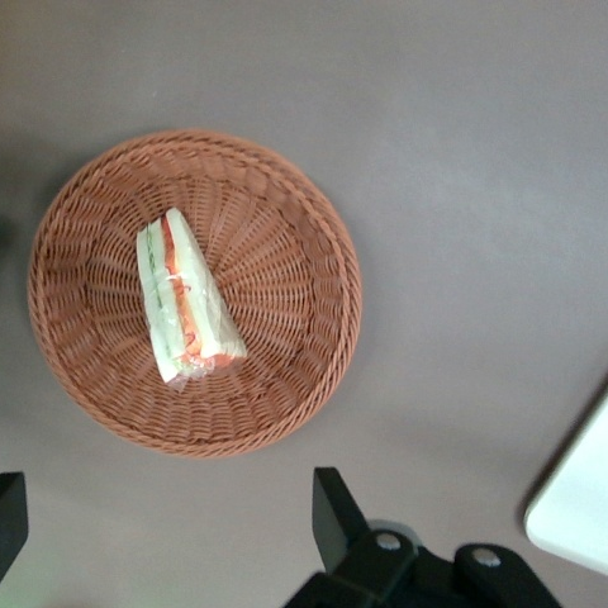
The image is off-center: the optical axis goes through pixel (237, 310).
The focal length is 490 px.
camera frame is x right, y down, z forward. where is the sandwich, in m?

(-0.040, -0.006, 0.381)

